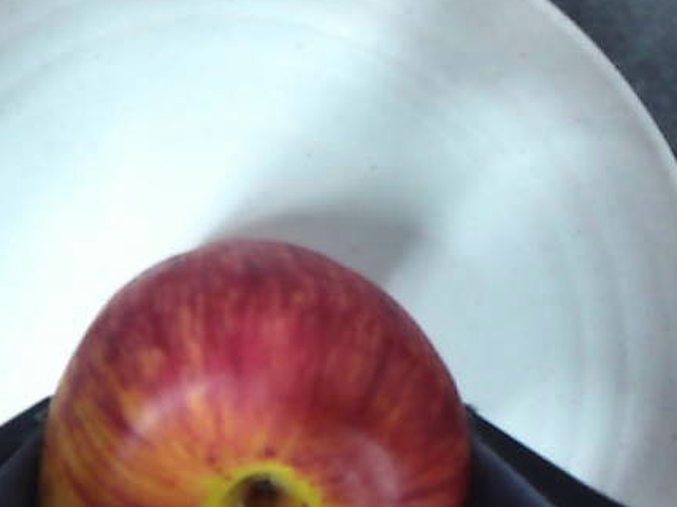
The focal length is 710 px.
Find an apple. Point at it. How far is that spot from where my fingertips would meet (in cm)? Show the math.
Where the fingertips would meet: at (262, 416), depth ≈ 13.4 cm
Apple: at (259, 426), depth ≈ 9.7 cm
Ahead = object depth - fingertip depth = 9.7 - 13.4 = -3.7 cm
Right of the fingertips ≈ 0.0 cm
Down from the fingertips ≈ -0.6 cm
Total distance = √(ahead² + right² + down²) = √((-3.7)² + 0.0² + (-0.6)²) = 3.7 cm
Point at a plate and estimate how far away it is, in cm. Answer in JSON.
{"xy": [114, 86], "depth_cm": 15.9}
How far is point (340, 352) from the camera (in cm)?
10.0
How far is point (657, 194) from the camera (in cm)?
14.2
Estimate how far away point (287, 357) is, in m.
0.099
